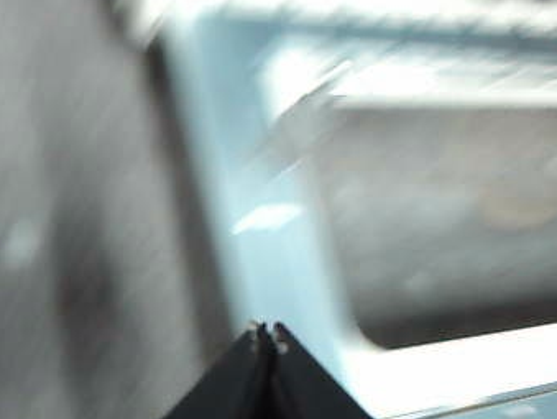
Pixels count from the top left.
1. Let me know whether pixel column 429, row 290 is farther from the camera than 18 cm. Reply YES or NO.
YES
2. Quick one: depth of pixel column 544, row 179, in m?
Close to 0.352 m.
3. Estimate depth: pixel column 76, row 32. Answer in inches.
10.7 in from the camera.
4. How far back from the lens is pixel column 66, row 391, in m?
Close to 0.221 m.
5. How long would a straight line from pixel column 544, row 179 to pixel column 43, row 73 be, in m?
approx 0.229 m
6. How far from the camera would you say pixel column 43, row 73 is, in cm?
Approximately 25.9 cm.
